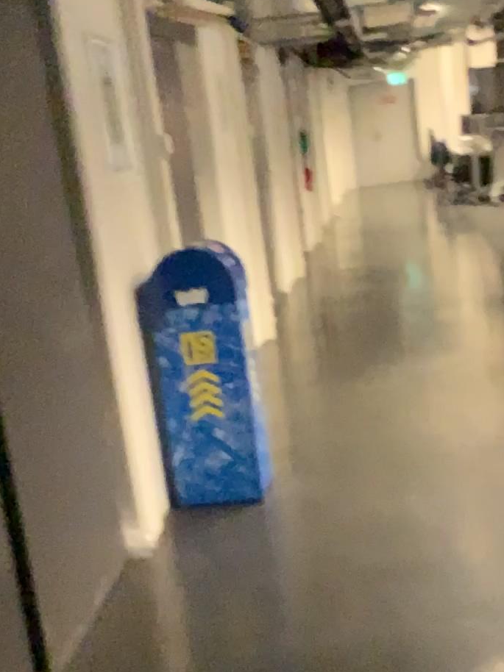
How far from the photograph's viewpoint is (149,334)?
4.88 meters

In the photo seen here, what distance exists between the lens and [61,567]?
3547mm

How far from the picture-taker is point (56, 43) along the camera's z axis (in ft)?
13.6

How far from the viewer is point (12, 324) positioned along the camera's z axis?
134 inches

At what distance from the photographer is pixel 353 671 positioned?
3257mm

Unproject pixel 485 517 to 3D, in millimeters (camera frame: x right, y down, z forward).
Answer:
(853, 660, 4241)

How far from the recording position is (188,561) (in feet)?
14.1

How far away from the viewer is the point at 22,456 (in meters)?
3.36

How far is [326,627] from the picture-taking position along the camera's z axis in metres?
3.57

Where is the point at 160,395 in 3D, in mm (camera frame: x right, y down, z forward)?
(-376, 249, 4880)

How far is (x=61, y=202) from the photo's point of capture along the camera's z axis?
400cm
